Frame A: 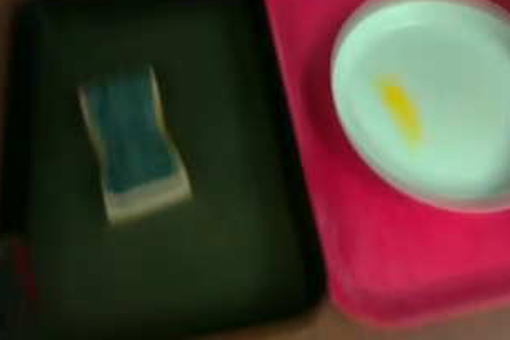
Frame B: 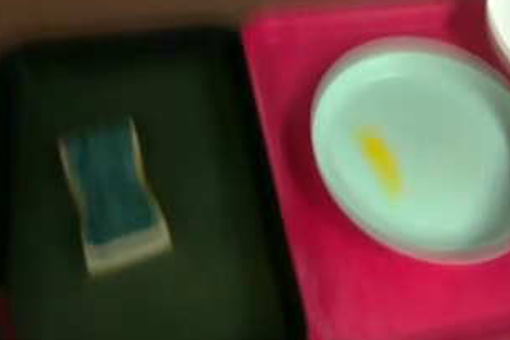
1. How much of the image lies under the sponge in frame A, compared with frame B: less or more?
More
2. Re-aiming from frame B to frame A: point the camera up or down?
Down
